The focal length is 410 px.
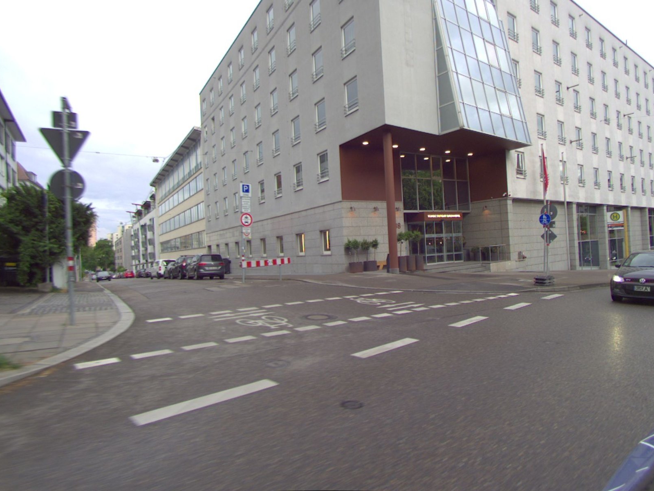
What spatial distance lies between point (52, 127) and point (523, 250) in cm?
2531

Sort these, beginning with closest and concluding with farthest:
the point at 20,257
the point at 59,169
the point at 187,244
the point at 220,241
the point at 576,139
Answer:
the point at 59,169
the point at 20,257
the point at 576,139
the point at 220,241
the point at 187,244

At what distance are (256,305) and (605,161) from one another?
1407 inches

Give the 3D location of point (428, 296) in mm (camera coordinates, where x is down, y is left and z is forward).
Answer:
(1437, -2982, 11929)

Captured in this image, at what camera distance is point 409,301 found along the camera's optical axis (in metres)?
10.9

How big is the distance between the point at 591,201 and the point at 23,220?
38.2m

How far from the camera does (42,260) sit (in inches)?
701

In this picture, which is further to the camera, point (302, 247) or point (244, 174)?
point (244, 174)

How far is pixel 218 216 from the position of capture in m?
40.8

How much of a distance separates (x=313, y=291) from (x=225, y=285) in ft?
16.2

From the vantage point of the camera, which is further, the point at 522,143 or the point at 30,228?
the point at 522,143

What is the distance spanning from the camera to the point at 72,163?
757 centimetres

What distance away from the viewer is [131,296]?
1507 cm

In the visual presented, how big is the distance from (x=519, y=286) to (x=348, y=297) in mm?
6452

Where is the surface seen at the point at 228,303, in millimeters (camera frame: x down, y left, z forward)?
(1487, 2620, 10838)

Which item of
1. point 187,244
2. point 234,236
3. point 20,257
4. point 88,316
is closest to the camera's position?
point 88,316

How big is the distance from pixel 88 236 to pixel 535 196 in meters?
26.3

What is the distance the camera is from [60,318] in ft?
27.6

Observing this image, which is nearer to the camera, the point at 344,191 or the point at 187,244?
the point at 344,191

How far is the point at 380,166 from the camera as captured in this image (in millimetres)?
22428

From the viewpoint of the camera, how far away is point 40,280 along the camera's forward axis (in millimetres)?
19333

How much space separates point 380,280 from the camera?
16.0 meters

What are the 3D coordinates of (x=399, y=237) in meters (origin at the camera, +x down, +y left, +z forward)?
(-0.34, -3.42, 19.19)
